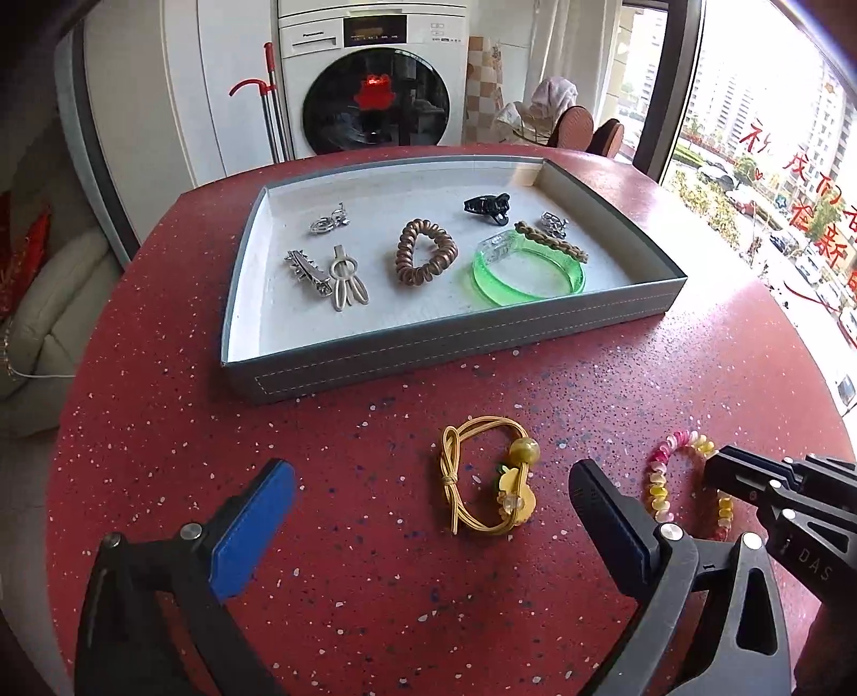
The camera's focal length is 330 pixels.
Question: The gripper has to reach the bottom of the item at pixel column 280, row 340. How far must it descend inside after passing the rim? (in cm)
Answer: 3.2

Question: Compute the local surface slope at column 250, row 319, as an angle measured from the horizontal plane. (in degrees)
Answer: 83

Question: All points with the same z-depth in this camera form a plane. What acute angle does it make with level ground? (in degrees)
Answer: 39

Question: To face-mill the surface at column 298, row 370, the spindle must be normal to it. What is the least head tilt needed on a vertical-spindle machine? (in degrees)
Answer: 89

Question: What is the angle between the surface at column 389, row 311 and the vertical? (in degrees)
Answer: 88

